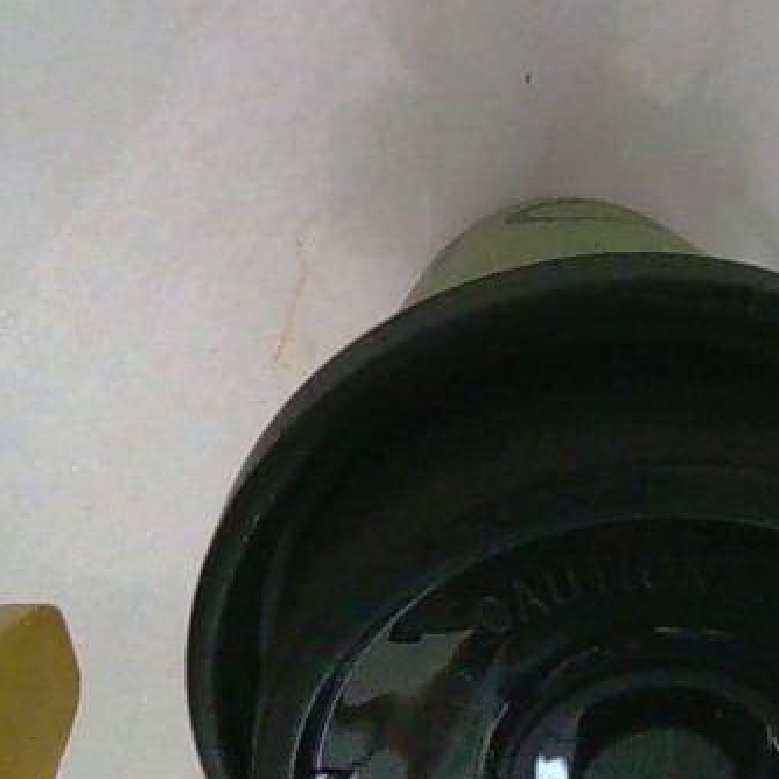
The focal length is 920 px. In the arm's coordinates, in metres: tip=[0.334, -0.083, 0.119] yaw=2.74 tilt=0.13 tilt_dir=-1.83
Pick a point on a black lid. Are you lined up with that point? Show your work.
Black lid: at (637, 584)
Where the gripper would land: (528, 654)
Gap right in the image ≈ 0.009 m
Gap up in the image ≈ 0.017 m
Image right, in the arm's axes = (cos(yaw), sin(yaw)) = (cos(2.74), sin(2.74)) = (-0.920, 0.391)
Image up, in the arm's axes = (-sin(yaw), cos(yaw)) = (-0.391, -0.920)
Move = gap right × image right + gap up × image up = 0.009 × (-0.920, 0.391) + 0.017 × (-0.391, -0.920) = (-0.015, -0.012) m
New position = tip + move = (0.334, -0.083) + (-0.015, -0.012) = (0.319, -0.095) m
Distance to move = √((-0.015)² + (-0.012)²) = 0.019 m
Lined up (within 0.02 m)? 0.019 < 0.02, so yes
